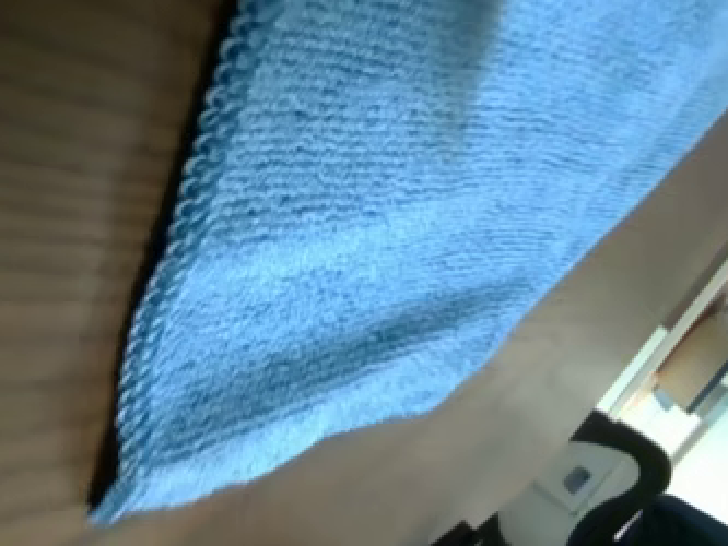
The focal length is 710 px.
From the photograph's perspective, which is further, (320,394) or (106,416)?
(320,394)

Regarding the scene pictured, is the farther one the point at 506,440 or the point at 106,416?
the point at 506,440

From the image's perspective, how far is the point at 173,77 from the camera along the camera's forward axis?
82 millimetres

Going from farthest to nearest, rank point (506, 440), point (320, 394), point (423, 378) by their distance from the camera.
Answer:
1. point (506, 440)
2. point (423, 378)
3. point (320, 394)

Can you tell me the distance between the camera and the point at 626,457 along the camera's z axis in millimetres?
1798

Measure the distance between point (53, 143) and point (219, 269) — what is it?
3.6 centimetres

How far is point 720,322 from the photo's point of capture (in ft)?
4.051

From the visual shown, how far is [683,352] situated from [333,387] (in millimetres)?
1197

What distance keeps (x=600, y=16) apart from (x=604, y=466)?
1.818 metres

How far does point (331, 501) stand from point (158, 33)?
0.206 m

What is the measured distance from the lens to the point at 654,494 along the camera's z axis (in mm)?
1769

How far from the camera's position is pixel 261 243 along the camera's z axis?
10.9 centimetres

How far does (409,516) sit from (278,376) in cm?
28.0

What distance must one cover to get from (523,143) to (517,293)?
6.8 centimetres

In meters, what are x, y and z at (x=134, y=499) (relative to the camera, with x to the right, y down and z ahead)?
(-0.042, 0.041, 0.125)

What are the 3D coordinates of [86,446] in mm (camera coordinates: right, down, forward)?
(-47, 29, 115)

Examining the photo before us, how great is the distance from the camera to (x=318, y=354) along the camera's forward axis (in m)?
0.146

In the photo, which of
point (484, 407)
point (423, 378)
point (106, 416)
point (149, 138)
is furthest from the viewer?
point (484, 407)

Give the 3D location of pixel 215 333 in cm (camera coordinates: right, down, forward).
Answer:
(-2.5, 1.0, 11.6)

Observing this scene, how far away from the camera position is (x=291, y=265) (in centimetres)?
12.0

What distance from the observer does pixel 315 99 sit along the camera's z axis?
0.327ft

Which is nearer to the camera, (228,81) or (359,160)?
(228,81)

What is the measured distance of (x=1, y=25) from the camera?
62 mm
